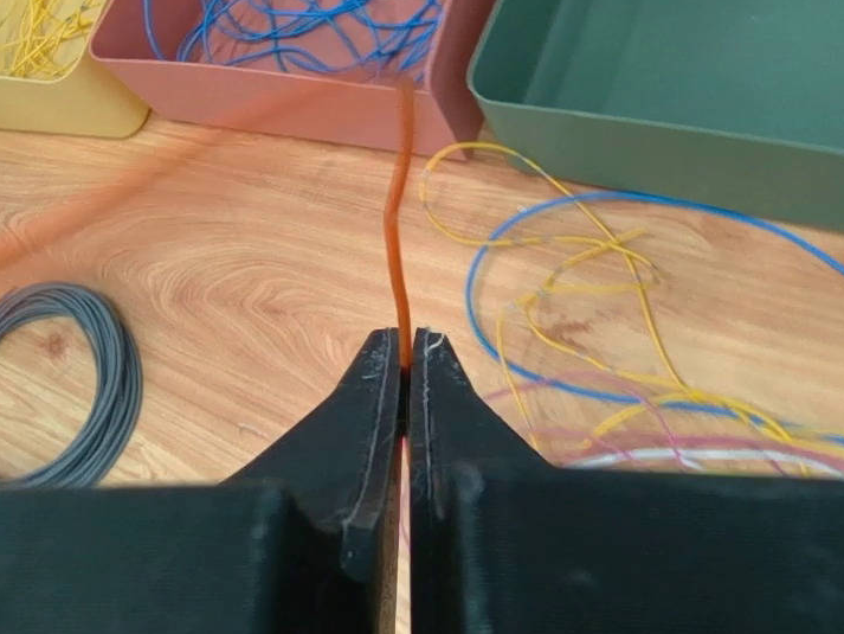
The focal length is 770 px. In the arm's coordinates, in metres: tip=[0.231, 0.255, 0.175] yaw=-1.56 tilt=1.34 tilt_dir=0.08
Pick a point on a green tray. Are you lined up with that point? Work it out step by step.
Green tray: at (768, 34)
Where the gripper would land if it went straight down: (543, 489)
Offset right in the picture ≈ 0.115 m
Offset up in the picture ≈ 0.182 m
Picture right, in the arm's axes = (cos(yaw), sin(yaw)) = (cos(-1.56), sin(-1.56)) = (0.011, -1.000)
Picture up, in the arm's axes = (-sin(yaw), cos(yaw)) = (1.000, 0.011)
Move = offset right · picture right + offset up · picture up = 0.115 · (0.011, -1.000) + 0.182 · (1.000, 0.011) = (0.183, -0.113) m
Goal = tip + move = (0.231, 0.255) + (0.183, -0.113) = (0.414, 0.142) m
Length of the move = √(0.183² + (-0.113)²) = 0.215 m
Lined up (within 0.02 m)? 0.215 ≥ 0.02, so no
